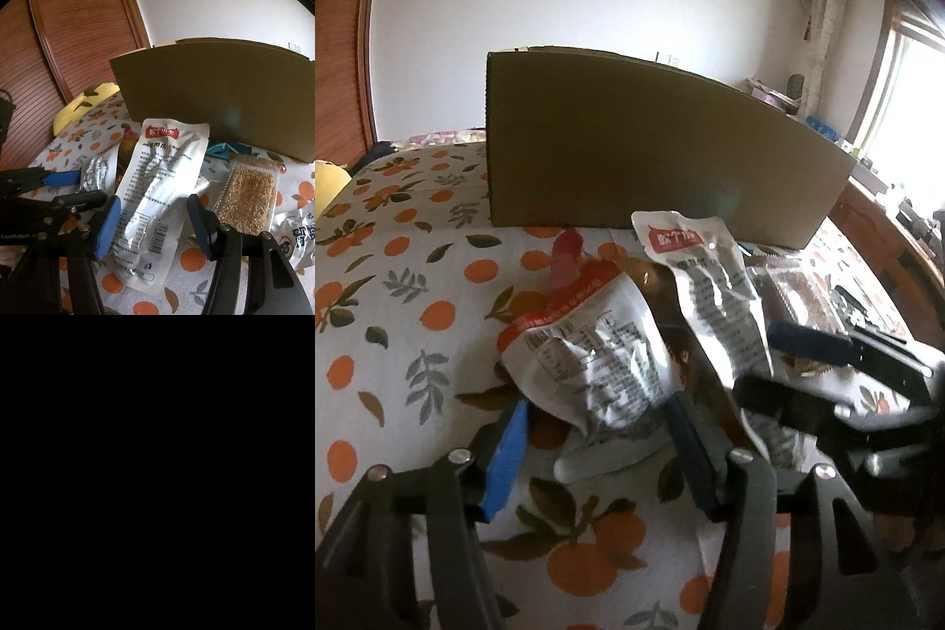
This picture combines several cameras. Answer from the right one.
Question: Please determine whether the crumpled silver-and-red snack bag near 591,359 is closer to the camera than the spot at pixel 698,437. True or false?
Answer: false

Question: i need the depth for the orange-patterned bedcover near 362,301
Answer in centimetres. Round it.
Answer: 12 cm

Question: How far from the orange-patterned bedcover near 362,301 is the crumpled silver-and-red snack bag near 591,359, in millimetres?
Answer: 146 mm

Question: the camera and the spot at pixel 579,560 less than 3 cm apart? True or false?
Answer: false

